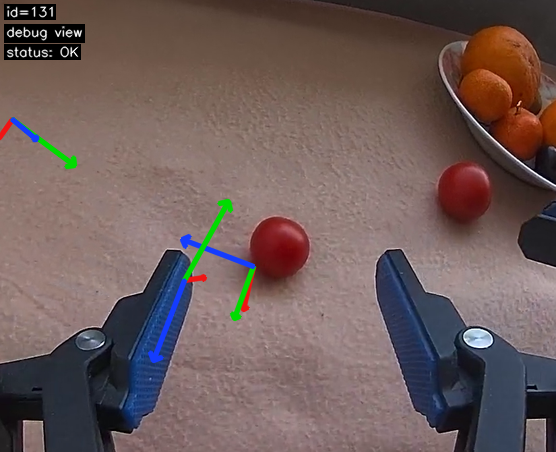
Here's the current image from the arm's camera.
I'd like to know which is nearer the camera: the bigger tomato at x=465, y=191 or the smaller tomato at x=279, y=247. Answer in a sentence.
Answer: Between the bigger tomato at x=465, y=191 and the smaller tomato at x=279, y=247, the one more in the foreground is the smaller tomato.
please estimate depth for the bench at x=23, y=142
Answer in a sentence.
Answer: The bench at x=23, y=142 appears at a camera distance of 17.7 centimeters.
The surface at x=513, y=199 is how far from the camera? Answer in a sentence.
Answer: The surface at x=513, y=199 has a depth from the camera of 24.4 centimeters.
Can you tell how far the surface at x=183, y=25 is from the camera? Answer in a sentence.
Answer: The estimated depth of the surface at x=183, y=25 from the camera is 26.3 centimeters.
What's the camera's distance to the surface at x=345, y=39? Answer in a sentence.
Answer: Along the camera's viewing axis, the surface at x=345, y=39 is 30.4 centimeters out.
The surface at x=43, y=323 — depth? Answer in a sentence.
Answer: Seen from the camera, the surface at x=43, y=323 lies at a depth of 13.6 centimeters.
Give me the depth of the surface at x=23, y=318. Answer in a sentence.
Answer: The surface at x=23, y=318 sits 13.4 centimeters from the camera.
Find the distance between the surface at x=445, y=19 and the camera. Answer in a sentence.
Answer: The camera is separated from the surface at x=445, y=19 by 32.4 centimeters.
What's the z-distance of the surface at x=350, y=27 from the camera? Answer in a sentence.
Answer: The z-distance from the camera to the surface at x=350, y=27 is 31.2 centimeters.
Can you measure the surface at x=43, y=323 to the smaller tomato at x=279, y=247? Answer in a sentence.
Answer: Between the surface at x=43, y=323 and the smaller tomato at x=279, y=247, the distance is 9.9 centimeters.
